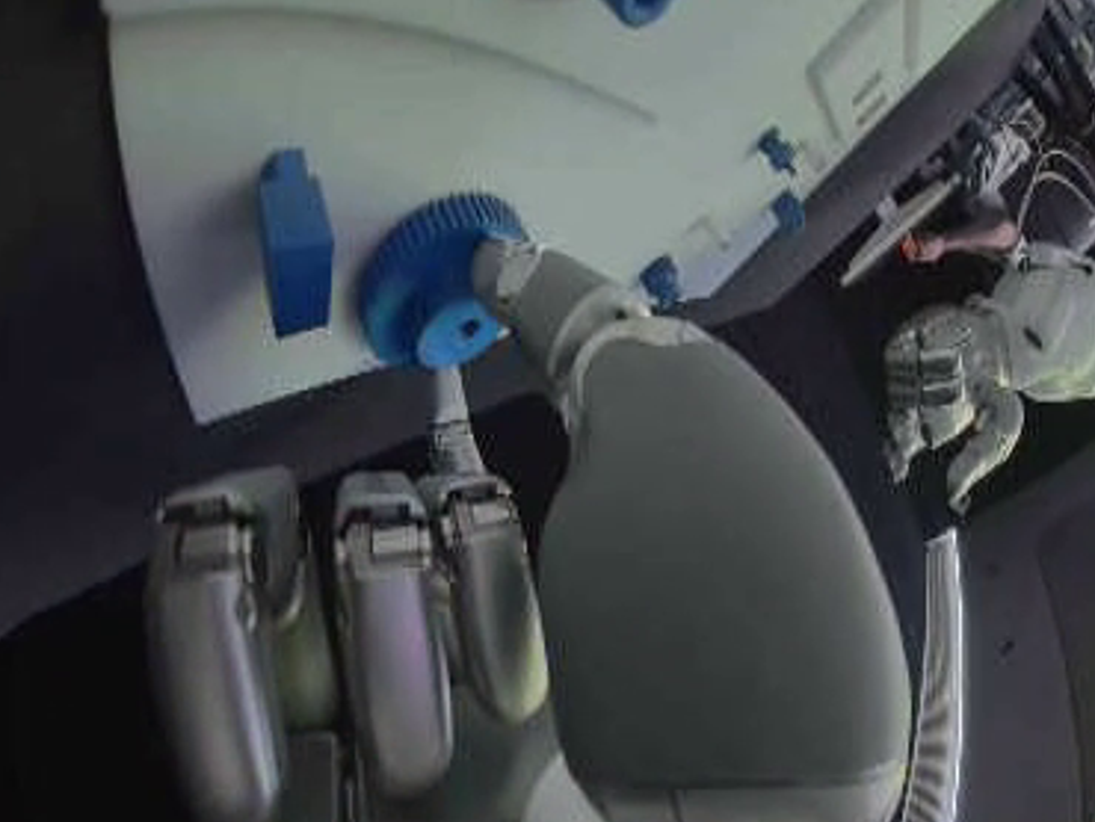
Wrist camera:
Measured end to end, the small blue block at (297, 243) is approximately 3 centimetres.
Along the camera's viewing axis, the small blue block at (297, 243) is 6 centimetres out.
